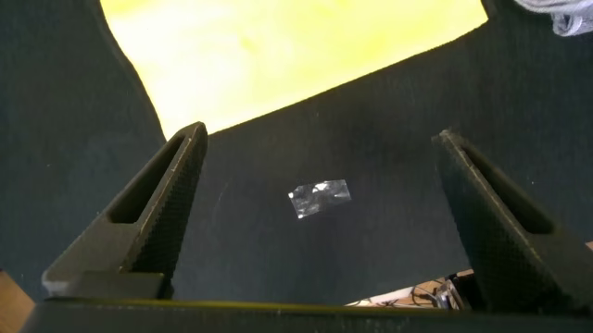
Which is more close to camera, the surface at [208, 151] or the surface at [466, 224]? The surface at [466, 224]
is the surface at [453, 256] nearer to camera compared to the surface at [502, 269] No
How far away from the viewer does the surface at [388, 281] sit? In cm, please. 33.2 cm
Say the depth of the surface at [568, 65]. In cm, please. 23.4 cm
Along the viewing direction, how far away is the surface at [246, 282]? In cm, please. 36.1 cm
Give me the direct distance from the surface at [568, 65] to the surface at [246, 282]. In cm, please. 37.4 cm
